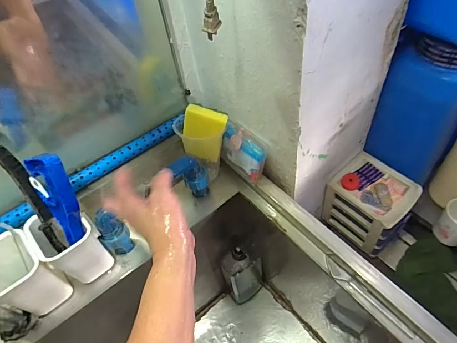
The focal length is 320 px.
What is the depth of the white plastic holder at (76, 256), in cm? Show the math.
Edge pixels: (35, 215), (80, 282)
Real span ≈ 12.6 cm
Span in pixels = sqrt((80 - 35)^2 + (282 - 215)^2) = 81 px
Depth = focal length * real span / span in pixels = 320 * 12.6 / 81 = 49.8 cm
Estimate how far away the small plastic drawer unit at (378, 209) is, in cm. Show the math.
Edge pixels: (329, 180), (404, 226)
Real span ≈ 20.5 cm
Span in pixels = sqrt((404 - 329)^2 + (226 - 180)^2) = 88 px
Depth = focal length * real span / span in pixels = 320 * 20.5 / 88 = 74.5 cm
